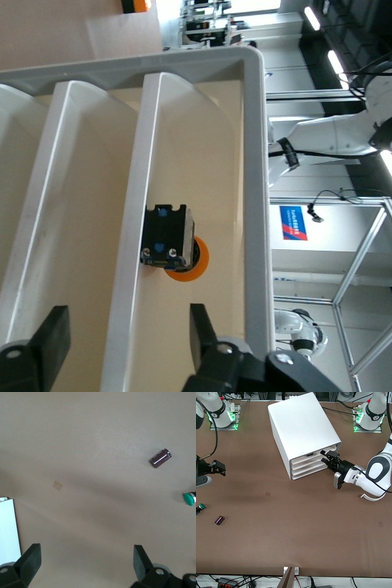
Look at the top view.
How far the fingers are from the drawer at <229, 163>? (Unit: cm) 14.5cm.
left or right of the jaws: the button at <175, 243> Hmm, right.
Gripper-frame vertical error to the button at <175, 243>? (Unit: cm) Nudge it 3.5cm up.
